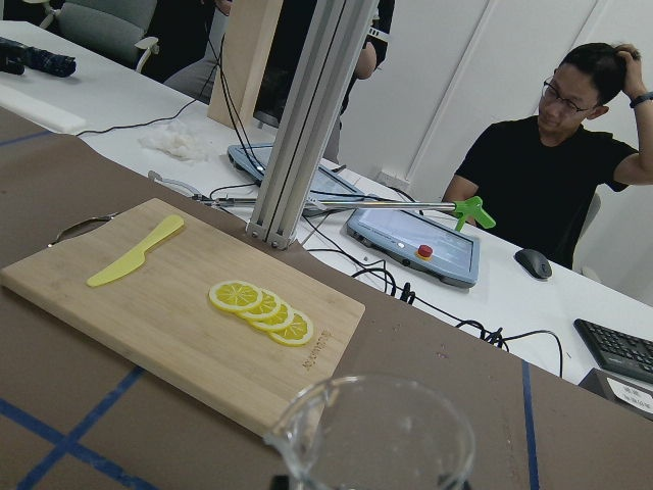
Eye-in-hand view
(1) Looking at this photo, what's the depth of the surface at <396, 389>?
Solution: Approximately 52.8 cm.
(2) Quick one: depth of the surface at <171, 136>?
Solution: The surface at <171, 136> sits about 107.2 cm away.
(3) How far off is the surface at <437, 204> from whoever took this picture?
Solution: Maybe 113.3 cm.
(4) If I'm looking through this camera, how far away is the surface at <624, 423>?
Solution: It's about 62.2 cm away.
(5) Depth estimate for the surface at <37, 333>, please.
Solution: I'd estimate 43.3 cm.
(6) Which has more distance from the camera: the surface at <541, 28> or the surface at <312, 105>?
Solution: It would be the surface at <541, 28>.
